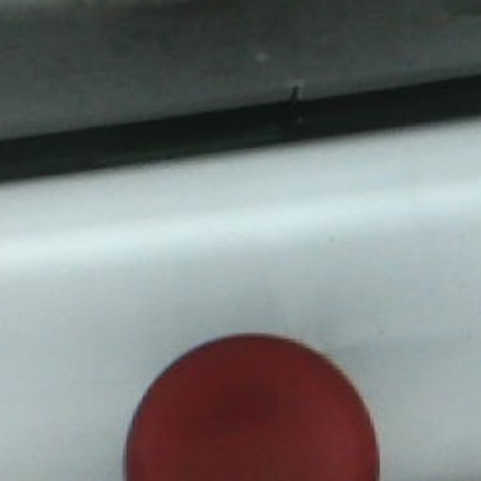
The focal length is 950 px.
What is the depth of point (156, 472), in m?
0.143
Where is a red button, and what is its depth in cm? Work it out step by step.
Pixel: (252, 458)
Edges: (127, 465), (376, 465)
Apparent size = 376 - 127 = 249 px
True size ~ 3.8 cm
Distance = focal length * true size / apparent size = 950 * 3.8 / 249 = 14.5 cm
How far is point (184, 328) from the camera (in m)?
0.220
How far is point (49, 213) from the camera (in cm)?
22.4
